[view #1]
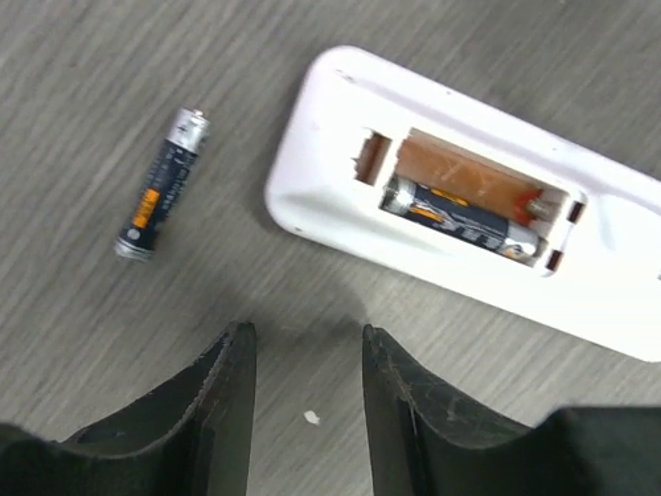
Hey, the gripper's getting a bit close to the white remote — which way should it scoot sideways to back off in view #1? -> left
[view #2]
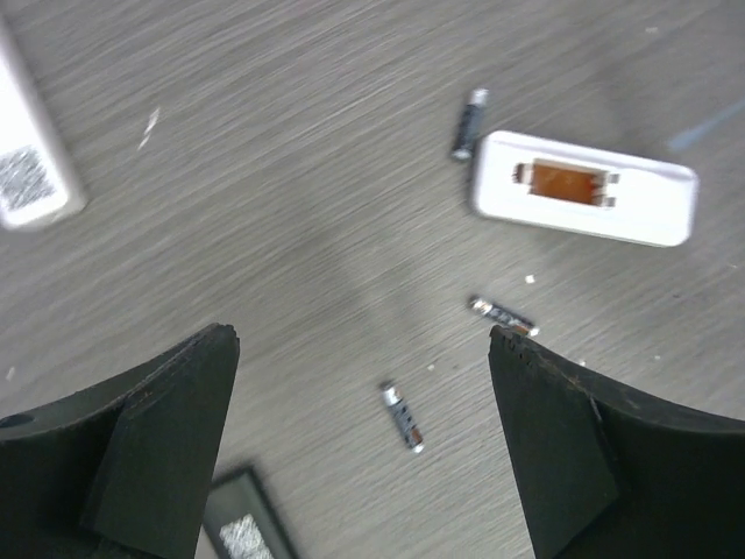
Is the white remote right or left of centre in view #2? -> left
